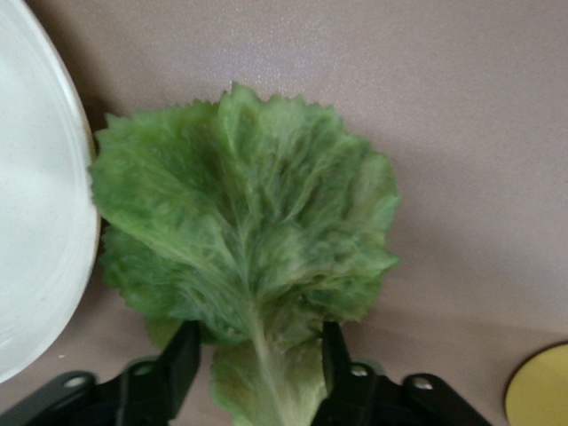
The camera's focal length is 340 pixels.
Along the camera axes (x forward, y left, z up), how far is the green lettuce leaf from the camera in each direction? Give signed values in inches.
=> (4.7, 0.6, -0.2)
